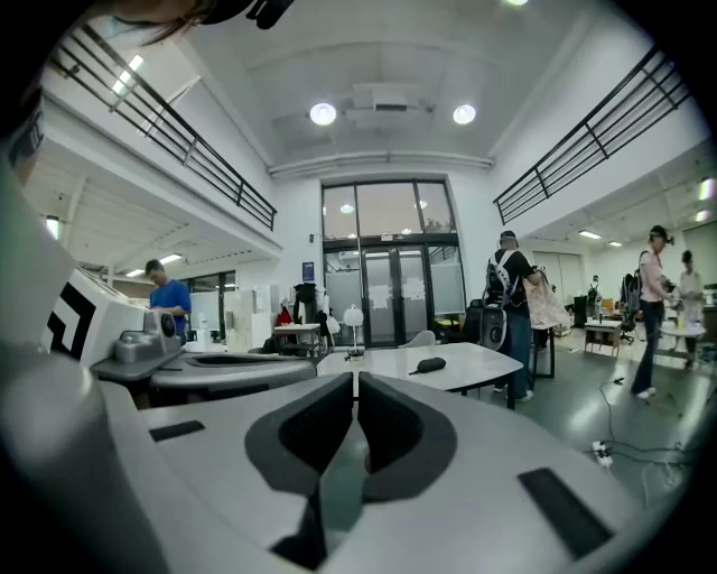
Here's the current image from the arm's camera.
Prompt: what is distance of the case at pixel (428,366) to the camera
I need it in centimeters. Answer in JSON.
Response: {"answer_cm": 81.1}

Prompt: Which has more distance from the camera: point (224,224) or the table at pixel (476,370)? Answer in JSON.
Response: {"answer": "point (224,224)"}

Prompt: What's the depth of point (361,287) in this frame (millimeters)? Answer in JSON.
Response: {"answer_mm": 4028}

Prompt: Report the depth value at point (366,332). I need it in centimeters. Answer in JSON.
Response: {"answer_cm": 394.1}

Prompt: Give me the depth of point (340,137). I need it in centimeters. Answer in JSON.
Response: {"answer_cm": 331.6}

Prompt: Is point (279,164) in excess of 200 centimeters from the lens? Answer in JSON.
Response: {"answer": true}

